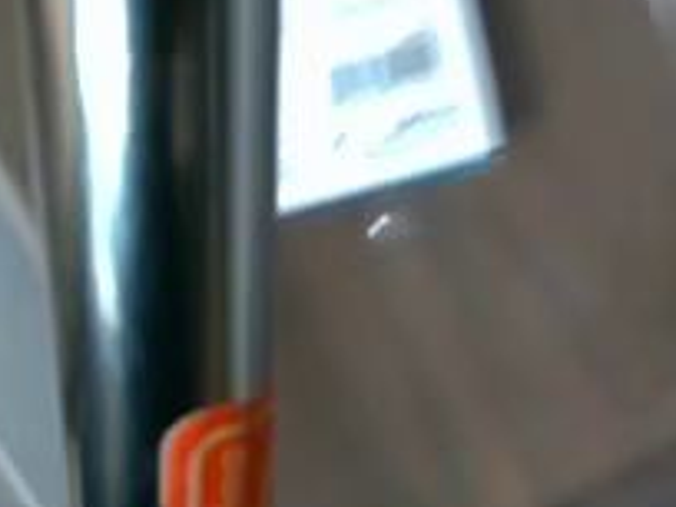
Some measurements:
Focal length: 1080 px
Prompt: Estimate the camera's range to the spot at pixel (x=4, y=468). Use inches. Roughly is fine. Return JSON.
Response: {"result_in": 11}

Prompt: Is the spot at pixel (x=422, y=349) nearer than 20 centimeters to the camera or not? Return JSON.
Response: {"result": false}

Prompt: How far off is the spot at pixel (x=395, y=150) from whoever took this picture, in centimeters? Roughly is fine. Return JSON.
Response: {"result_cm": 24}

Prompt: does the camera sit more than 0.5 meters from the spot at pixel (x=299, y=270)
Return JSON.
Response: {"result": false}

